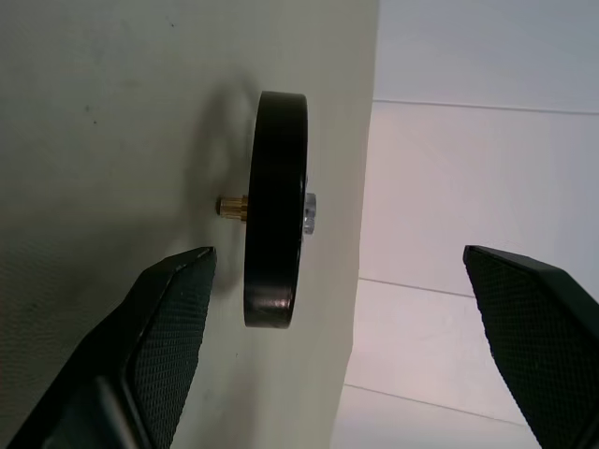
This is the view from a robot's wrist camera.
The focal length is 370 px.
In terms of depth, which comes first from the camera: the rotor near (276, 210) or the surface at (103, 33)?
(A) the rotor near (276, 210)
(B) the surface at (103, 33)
B
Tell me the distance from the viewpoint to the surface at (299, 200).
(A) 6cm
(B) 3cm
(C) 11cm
C
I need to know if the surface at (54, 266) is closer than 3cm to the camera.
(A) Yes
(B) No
B
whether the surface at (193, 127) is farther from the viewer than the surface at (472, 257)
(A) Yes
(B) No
A
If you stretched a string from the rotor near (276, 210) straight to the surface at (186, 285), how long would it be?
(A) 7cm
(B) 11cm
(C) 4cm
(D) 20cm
C
